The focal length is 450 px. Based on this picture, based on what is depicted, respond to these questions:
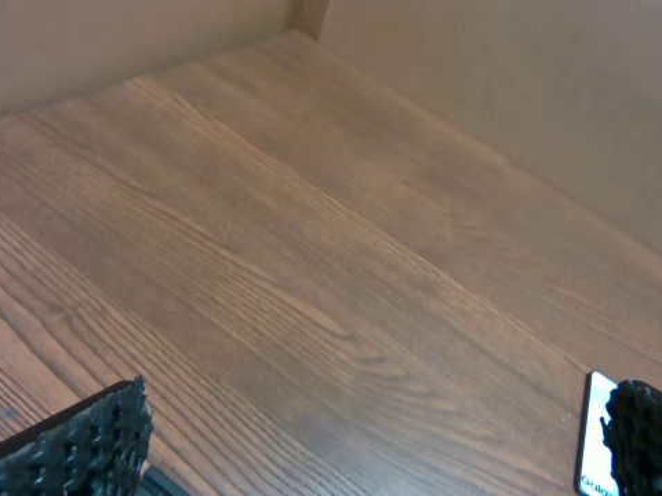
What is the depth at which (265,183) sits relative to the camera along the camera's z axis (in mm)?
575

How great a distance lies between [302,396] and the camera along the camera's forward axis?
15.87 inches

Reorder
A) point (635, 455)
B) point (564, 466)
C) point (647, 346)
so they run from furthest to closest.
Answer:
point (647, 346), point (564, 466), point (635, 455)

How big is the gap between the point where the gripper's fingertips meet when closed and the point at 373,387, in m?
0.349

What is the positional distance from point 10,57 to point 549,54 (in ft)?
2.406

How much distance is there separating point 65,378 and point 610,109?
0.807 meters

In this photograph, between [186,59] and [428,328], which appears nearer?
[428,328]

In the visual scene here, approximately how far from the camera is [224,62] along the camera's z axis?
2.442 ft

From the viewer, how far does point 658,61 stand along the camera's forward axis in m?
0.628

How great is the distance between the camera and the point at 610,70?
0.666 metres

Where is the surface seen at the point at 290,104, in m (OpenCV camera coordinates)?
(-0.063, -0.228, 0.717)

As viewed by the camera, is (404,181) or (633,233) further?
(633,233)

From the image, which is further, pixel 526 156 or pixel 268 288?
pixel 526 156

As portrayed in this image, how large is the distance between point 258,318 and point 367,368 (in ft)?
0.385

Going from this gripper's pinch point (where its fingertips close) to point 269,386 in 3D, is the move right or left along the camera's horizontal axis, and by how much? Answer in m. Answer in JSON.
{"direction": "left", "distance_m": 0.060}

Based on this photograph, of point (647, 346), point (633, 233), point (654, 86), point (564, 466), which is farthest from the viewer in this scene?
point (633, 233)

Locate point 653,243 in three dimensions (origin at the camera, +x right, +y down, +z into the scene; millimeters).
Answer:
(577, -9, 754)

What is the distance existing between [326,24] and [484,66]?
323mm

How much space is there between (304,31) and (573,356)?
0.772m

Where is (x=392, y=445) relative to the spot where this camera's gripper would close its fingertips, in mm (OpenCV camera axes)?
(48, 142, 300)

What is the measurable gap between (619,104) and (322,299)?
0.588m

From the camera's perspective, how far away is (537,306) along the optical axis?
1.855 feet

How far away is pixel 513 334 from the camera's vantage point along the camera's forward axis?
52.2cm

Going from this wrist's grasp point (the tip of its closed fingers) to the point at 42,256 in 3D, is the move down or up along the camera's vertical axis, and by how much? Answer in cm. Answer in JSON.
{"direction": "up", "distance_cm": 2.6}

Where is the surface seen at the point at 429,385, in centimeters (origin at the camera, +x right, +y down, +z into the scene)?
(10.0, 13.9, 44.5)

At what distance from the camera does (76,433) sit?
0.076m

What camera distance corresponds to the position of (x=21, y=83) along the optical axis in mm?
531
